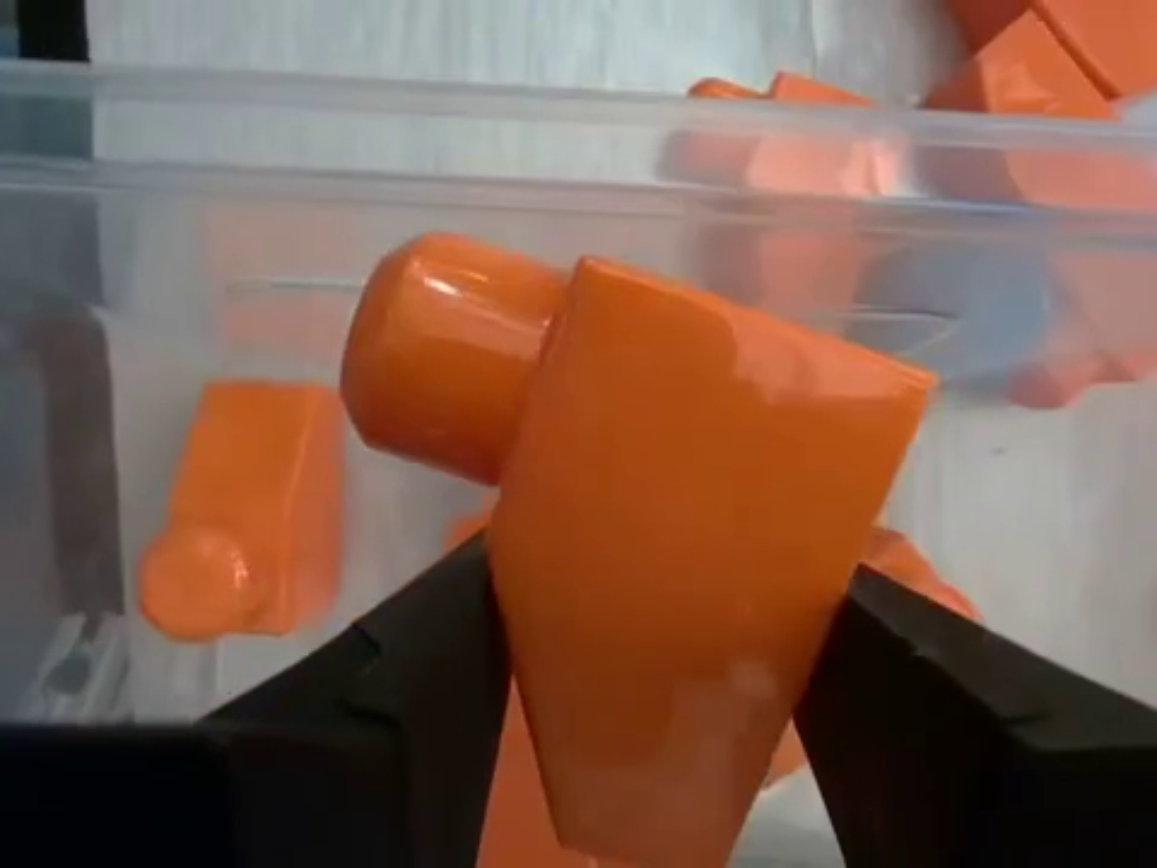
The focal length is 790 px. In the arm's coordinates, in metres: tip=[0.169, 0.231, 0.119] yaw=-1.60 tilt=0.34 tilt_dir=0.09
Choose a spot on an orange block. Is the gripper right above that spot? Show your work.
Orange block: pixel (688, 507)
Spot straight below the gripper: (652, 561)
Gap right in the picture ≈ 0.003 m
Gap up in the picture ≈ 0.011 m
Picture right, in the arm's axes = (cos(yaw), sin(yaw)) = (cos(-1.60), sin(-1.60)) = (-0.029, -1.000)
Picture up, in the arm's axes = (-sin(yaw), cos(yaw)) = (1.000, -0.029)
Move = gap right · picture right + gap up · picture up = 0.003 · (-0.029, -1.000) + 0.011 · (1.000, -0.029) = (0.011, -0.003) m
Goal = tip + move = (0.169, 0.231) + (0.011, -0.003) = (0.180, 0.228) m
Length of the move = √(0.011² + (-0.003)²) = 0.011 m
Lined up (within 0.02 m)? 0.011 < 0.02, so yes
